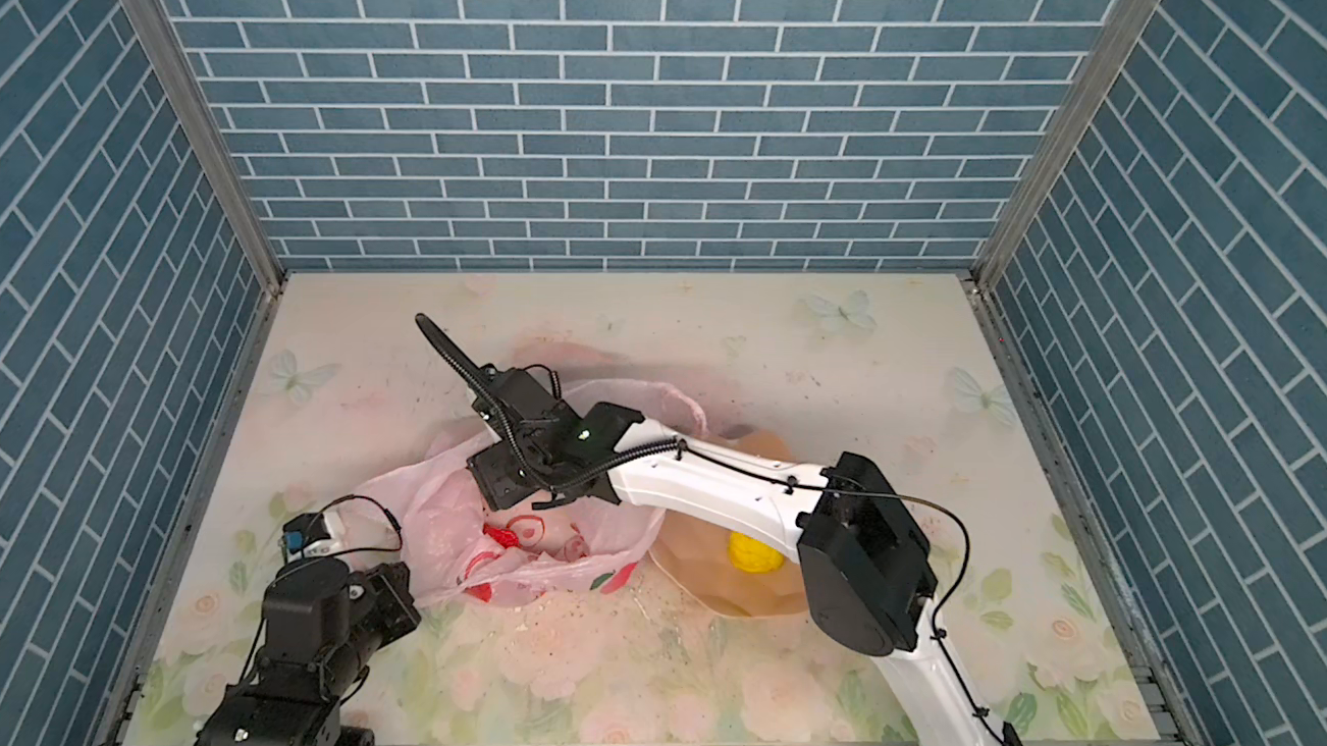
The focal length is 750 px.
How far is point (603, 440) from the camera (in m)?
0.663
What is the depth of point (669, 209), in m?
1.172
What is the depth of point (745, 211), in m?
1.175
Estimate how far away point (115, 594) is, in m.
0.882
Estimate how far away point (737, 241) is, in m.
1.221
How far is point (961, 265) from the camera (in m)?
1.281
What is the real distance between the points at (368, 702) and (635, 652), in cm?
29.8
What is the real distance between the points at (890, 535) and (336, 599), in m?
0.434
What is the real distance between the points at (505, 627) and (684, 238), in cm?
66.1
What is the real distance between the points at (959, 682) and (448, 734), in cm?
51.1
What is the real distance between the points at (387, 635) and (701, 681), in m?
0.352
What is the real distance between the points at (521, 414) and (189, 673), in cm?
51.7
